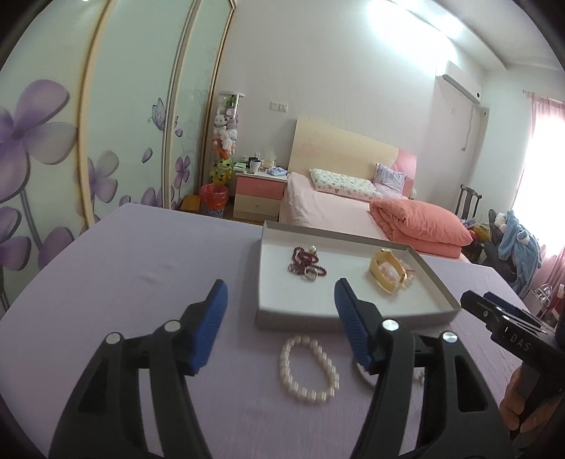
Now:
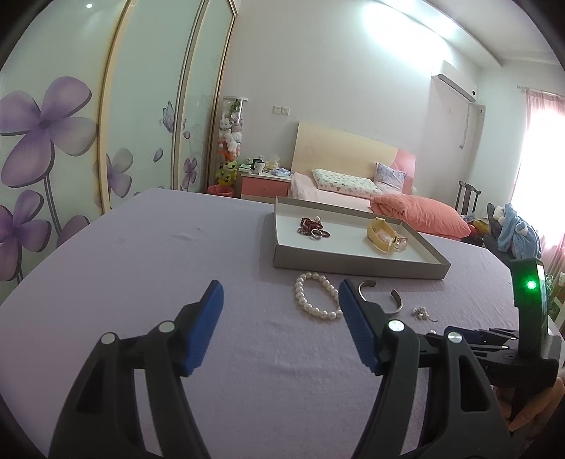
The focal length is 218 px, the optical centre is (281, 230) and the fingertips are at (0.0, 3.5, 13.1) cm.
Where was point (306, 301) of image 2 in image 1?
[292, 380]
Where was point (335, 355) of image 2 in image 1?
[320, 445]
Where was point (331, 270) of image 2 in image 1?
[326, 328]
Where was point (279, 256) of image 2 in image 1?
[261, 320]
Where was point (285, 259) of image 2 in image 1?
[268, 323]
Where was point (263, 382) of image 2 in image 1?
out of view
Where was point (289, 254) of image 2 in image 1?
[274, 318]
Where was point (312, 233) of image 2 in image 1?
[305, 272]
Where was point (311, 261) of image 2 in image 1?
[301, 323]
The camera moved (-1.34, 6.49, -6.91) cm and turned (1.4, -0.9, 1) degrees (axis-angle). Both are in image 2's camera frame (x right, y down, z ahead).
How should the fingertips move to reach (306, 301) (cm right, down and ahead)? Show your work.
In image 1: (292, 380)
Lens distortion: too large to triangulate
Depth by eye ≈ 24.1 cm
Right of the camera ≈ 2.9 cm
Down from the camera ≈ 8.2 cm
Offset = (right, down, depth) - fingertips = (2.9, 8.2, 24.1) - (0.0, 3.5, 13.1) = (2.9, 4.7, 11.0) cm
If I closed now, would that point be between the fingertips? no
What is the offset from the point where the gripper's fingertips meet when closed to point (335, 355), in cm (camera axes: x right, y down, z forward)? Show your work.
In image 1: (320, 445)
Lens distortion: too large to triangulate
Depth by eye ≈ 17.6 cm
Right of the camera ≈ 5.0 cm
Down from the camera ≈ 11.8 cm
Offset = (right, down, depth) - fingertips = (5.0, 11.8, 17.6) - (0.0, 3.5, 13.1) = (5.0, 8.3, 4.5) cm
If I closed now, would that point be between the fingertips? no
